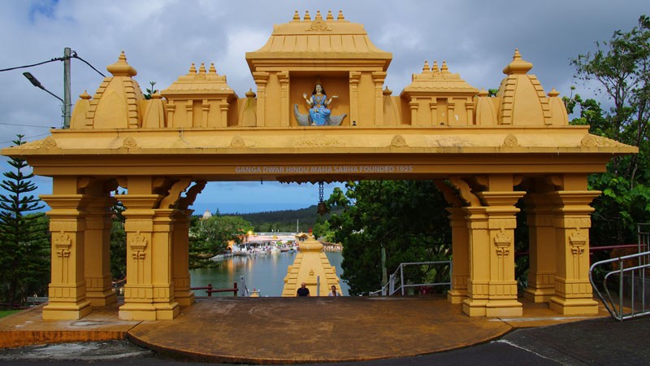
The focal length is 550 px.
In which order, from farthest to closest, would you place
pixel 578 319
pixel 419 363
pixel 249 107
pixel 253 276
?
pixel 253 276 → pixel 249 107 → pixel 578 319 → pixel 419 363

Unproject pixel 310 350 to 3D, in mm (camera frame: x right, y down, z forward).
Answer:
(-176, 2080, 6762)

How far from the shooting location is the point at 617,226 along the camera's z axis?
38.2 feet

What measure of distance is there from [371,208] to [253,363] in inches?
435

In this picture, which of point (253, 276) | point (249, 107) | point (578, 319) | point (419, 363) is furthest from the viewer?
point (253, 276)

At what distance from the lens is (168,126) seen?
31.3ft

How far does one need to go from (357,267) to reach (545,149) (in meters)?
12.3

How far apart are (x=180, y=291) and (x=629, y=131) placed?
1093 centimetres

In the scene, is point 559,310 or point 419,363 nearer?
point 419,363

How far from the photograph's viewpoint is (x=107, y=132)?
893 cm

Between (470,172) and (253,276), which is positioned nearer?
(470,172)

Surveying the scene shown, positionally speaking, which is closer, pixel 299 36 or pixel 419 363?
pixel 419 363

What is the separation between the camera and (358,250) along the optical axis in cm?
1950

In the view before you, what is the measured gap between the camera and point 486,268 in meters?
8.71

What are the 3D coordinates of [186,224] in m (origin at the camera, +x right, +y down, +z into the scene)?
(-2.62, 0.79, 10.32)

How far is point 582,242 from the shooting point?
8625 mm

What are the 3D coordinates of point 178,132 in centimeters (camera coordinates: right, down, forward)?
(-240, -83, 893)

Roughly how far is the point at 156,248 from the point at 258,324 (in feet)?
6.75

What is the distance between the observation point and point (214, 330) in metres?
7.91

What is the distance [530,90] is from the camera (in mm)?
9328

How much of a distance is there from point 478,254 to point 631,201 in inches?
174

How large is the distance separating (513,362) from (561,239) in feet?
10.6

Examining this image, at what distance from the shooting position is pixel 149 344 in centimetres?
714
